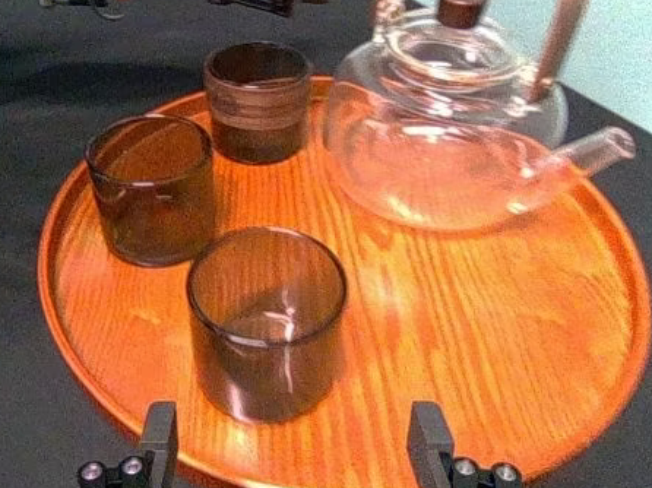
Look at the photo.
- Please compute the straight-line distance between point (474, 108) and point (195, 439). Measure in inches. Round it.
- ~9 inches.
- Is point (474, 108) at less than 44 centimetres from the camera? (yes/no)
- Yes.
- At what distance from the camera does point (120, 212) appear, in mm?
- ~287 millimetres.
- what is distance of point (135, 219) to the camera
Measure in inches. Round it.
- ~11 inches.
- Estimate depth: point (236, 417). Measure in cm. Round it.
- ~25 centimetres.
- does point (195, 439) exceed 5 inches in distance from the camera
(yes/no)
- Yes.
